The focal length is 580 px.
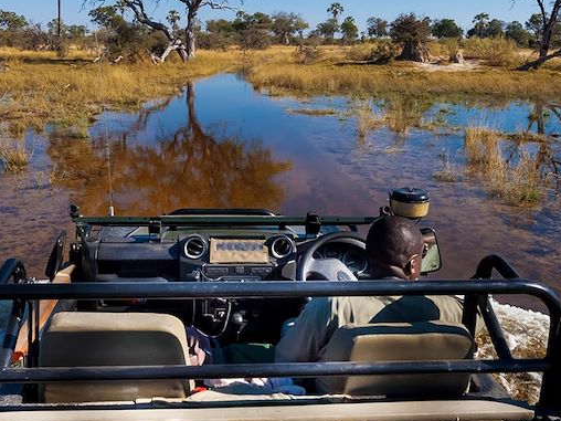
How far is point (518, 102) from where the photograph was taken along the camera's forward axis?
68.1 feet

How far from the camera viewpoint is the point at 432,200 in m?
9.23

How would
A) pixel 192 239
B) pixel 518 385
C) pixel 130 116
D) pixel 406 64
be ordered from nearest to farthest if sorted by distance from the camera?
1. pixel 192 239
2. pixel 518 385
3. pixel 130 116
4. pixel 406 64

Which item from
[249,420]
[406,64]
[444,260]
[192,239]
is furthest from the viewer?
[406,64]

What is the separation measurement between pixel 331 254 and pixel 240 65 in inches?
1432

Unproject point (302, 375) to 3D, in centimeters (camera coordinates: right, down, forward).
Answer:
(7, 52, 187)

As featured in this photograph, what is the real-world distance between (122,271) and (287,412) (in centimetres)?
216

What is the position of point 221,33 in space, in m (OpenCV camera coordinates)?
(-6.49, -19.41, 62.17)

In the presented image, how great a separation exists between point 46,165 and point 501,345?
9.71 m

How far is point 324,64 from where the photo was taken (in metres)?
32.8

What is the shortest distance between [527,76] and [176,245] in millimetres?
27724

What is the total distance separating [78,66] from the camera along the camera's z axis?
1066 inches

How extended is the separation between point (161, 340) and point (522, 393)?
320cm

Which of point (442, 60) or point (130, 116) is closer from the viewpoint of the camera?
point (130, 116)

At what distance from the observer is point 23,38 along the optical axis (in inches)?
1691

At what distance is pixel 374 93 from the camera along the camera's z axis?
22.1m

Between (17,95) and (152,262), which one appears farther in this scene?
(17,95)

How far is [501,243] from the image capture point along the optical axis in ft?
24.6

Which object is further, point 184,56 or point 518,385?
point 184,56

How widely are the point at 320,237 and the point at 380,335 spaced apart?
5.30 feet

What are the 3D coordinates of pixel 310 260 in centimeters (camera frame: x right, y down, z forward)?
(17, 28, 328)

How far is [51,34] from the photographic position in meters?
43.5

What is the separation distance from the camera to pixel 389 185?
32.9 feet
